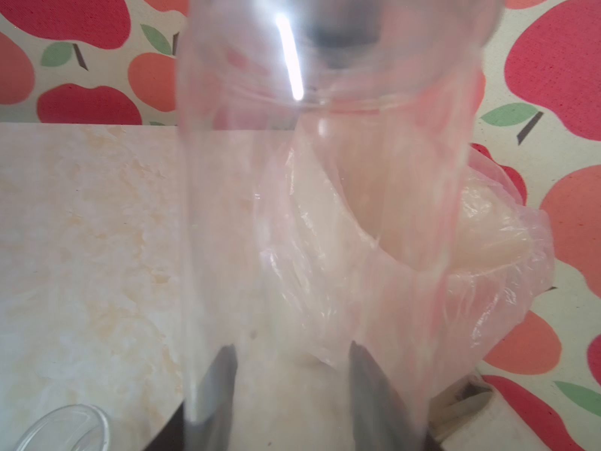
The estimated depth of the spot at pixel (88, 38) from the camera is 44.8 cm.
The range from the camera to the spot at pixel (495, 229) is 26.8 cm.
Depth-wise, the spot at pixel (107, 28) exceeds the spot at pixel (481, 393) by 9.7 cm.
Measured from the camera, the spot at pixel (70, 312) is 30.5 cm away.
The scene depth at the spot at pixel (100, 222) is 38.6 cm.
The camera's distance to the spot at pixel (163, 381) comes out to 29.8 cm.
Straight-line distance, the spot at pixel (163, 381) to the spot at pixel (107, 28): 57.9 cm.
